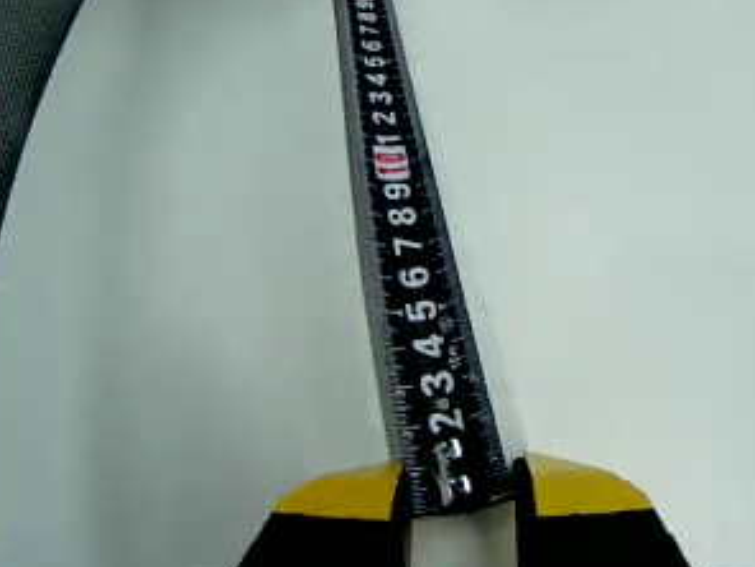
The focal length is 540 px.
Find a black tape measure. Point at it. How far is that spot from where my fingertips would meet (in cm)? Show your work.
Where the fingertips would meet: pixel (463, 457), depth ~ 12.5 cm
Black tape measure: pixel (445, 438), depth ~ 12.4 cm
Ahead = object depth - fingertip depth = 12.4 - 12.5 = -0.1 cm
Right of the fingertips ~ -0.4 cm
Down from the fingertips ~ -0.6 cm
Distance = sqrt(ahead**2 + right**2 + down**2) = sqrt((-0.1)**2 + (-0.4)**2 + (-0.6)**2) = 0.7 cm
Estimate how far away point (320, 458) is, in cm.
12.9
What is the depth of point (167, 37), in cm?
23.3
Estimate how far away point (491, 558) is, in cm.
11.3
